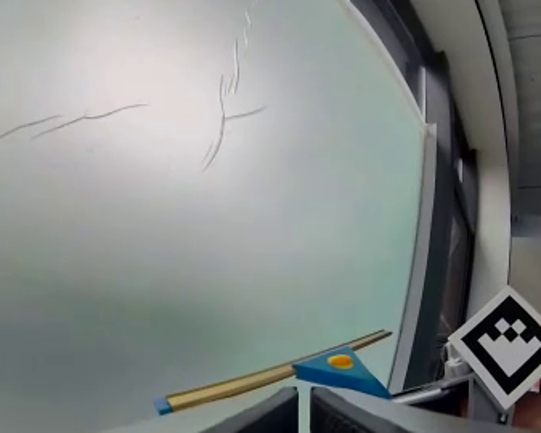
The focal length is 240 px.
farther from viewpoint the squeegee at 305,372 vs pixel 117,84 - pixel 117,84
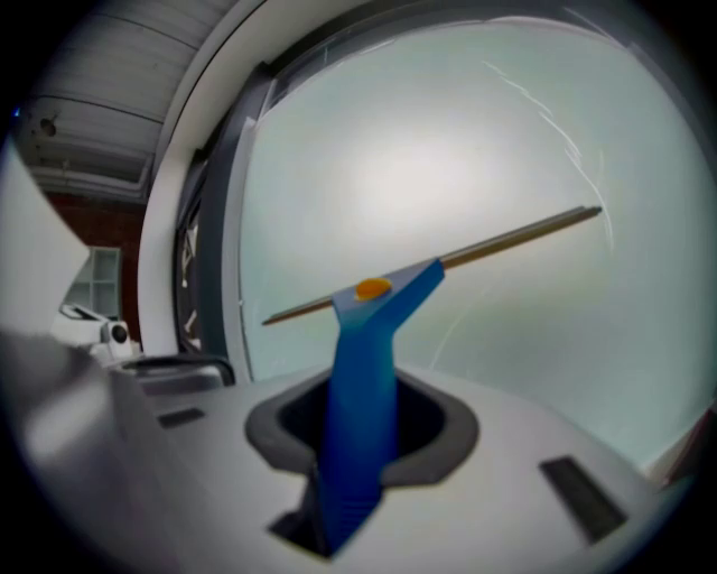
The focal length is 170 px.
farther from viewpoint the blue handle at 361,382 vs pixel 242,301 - pixel 242,301
